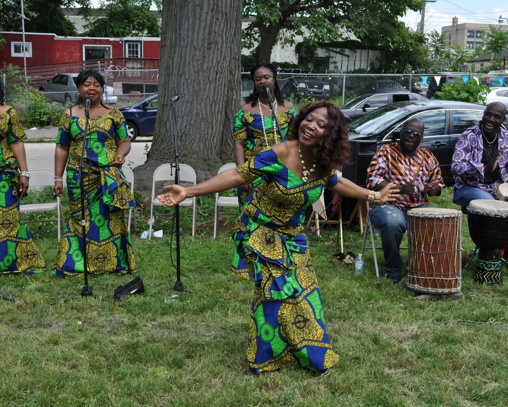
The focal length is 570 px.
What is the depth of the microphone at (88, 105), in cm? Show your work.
Edge pixels: (88, 95), (86, 118)
Physical span across the line of sight ≈ 20.2 cm
Span in pixels = √((88 − 86)² + (118 − 95)²) = 23 px
Distance = focal length × physical span / span in pixels = 570 × 20.2 / 23 = 500.6 cm
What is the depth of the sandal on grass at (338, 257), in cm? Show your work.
Edge pixels: (330, 257), (345, 257)
Physical span across the line of sight ≈ 16.7 cm
Span in pixels = 345 − 330 = 15 px
Distance = focal length × physical span / span in pixels = 570 × 16.7 / 15 = 634.6 cm
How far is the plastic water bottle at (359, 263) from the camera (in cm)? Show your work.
Edge pixels: (359, 253), (359, 274)
Physical span across the line of sight ≈ 22.6 cm
Span in pixels = 274 − 253 = 21 px
Distance = focal length × physical span / span in pixels = 570 × 22.6 / 21 = 613.4 cm
